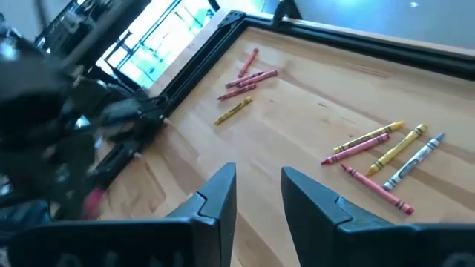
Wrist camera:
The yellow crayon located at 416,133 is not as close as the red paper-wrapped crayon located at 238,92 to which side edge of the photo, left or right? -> left
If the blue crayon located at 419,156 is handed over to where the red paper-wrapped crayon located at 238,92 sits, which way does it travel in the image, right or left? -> left
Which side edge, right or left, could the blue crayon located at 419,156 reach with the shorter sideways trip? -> right
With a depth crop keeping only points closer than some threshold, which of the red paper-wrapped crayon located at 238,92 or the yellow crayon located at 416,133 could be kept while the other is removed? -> the yellow crayon
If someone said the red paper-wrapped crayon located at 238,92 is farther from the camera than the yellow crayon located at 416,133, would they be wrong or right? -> right
